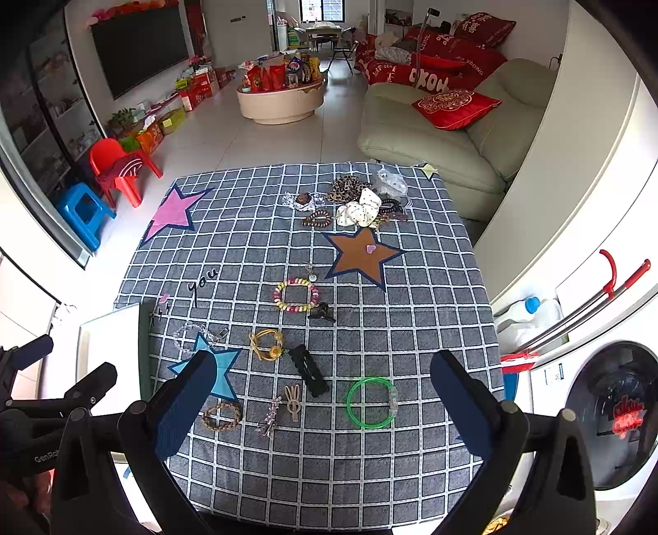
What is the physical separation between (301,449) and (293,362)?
0.130m

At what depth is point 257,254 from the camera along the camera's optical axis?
463 millimetres

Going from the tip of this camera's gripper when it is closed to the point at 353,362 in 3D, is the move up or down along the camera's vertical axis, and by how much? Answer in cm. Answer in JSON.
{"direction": "down", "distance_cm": 8.3}

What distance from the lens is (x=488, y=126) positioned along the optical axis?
0.796m

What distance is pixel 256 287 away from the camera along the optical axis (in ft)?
1.393

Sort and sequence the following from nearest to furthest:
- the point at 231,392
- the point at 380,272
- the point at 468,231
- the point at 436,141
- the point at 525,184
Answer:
the point at 231,392
the point at 380,272
the point at 525,184
the point at 436,141
the point at 468,231

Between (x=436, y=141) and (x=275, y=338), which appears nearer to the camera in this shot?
(x=275, y=338)

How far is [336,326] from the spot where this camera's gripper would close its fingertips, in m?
0.259

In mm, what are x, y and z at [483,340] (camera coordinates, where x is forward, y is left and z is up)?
(359, -273, -102)

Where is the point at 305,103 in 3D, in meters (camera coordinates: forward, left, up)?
(1.707, 0.139, 1.457)

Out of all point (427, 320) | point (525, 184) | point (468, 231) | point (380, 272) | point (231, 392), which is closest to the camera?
point (231, 392)

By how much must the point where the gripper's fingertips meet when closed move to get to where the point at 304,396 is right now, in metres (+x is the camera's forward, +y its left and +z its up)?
(0.204, 0.026, -0.128)

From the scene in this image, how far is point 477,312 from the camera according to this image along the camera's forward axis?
0.387m

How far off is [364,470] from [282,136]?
2053 millimetres

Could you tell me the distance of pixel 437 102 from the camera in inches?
37.64

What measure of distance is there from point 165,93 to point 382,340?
12.638 ft

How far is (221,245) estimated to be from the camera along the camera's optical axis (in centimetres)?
47.9

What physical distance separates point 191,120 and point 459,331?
3196 millimetres

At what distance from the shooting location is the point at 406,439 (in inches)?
11.51

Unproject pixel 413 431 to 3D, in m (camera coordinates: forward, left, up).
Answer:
(0.297, -0.130, -0.214)

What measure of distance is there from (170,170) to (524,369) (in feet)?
8.262

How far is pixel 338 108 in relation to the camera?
6.599 ft

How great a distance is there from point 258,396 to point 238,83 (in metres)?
4.343

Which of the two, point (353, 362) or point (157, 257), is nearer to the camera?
point (353, 362)

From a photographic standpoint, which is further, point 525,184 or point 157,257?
point 525,184

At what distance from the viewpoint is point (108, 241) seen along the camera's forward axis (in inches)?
50.31

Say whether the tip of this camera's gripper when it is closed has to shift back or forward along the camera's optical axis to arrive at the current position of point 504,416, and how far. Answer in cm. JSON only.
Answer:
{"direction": "back", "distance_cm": 7.1}
